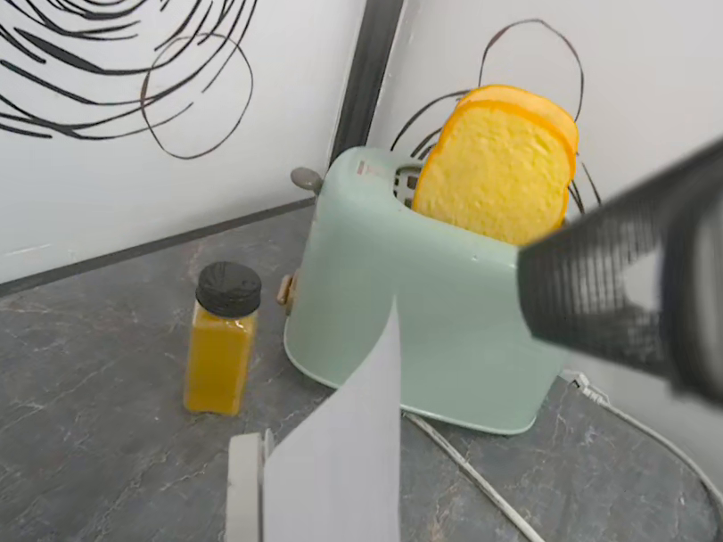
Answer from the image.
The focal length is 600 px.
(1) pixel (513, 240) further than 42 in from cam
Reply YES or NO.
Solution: NO
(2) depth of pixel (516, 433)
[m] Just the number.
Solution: 0.519
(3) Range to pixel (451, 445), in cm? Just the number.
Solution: 48.9
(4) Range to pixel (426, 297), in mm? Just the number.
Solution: 432
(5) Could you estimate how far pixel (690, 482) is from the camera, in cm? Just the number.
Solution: 52.8
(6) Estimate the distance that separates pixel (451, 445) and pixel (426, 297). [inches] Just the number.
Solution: 5.3
